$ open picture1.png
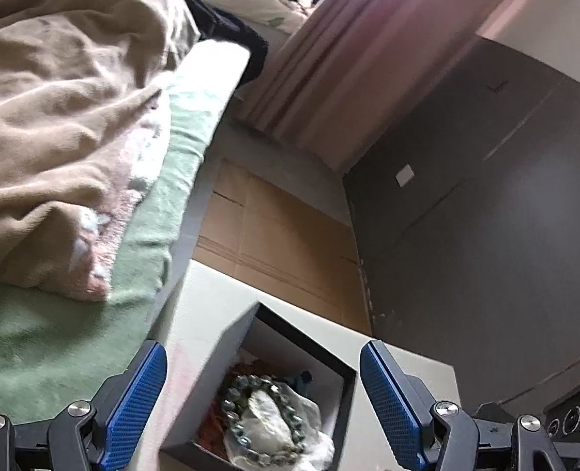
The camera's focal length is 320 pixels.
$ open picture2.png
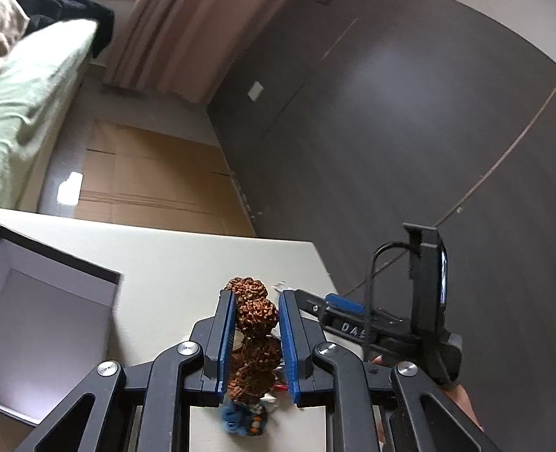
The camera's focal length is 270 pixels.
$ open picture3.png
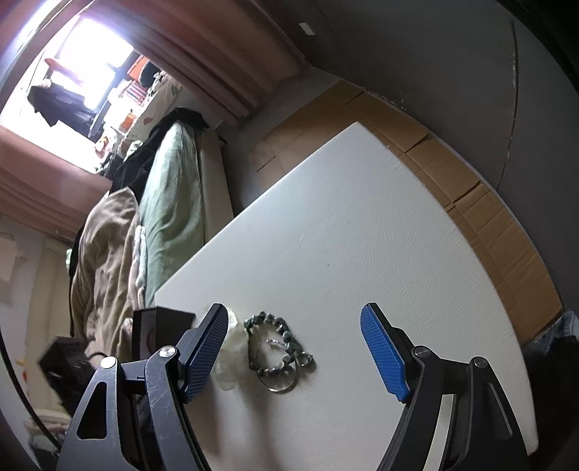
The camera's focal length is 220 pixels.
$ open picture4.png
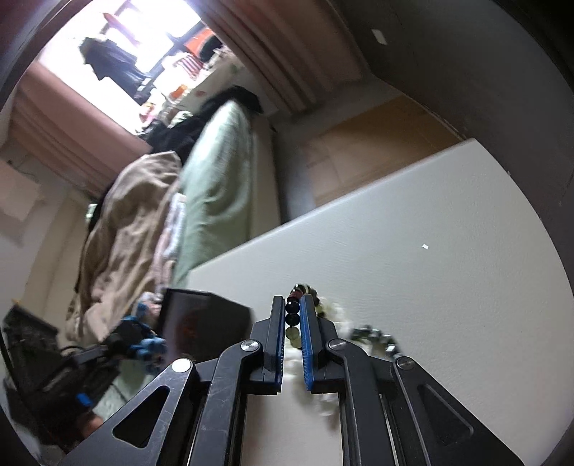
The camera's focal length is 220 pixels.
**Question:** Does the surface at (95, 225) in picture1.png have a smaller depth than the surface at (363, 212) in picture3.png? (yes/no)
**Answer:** No.

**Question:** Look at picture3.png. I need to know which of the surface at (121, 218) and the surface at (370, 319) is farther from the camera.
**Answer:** The surface at (121, 218).

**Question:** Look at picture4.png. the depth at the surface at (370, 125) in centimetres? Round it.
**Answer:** 90 cm.

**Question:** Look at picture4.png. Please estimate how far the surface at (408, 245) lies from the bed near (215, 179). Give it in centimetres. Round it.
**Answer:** 50 cm.

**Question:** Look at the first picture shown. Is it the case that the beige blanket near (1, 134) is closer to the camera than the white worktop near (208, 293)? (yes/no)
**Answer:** Yes.

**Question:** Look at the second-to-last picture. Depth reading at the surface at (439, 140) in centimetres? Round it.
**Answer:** 56 cm.

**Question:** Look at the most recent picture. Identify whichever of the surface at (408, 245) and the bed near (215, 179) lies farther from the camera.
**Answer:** The bed near (215, 179).

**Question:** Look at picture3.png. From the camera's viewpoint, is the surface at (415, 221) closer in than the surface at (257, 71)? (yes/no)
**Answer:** Yes.

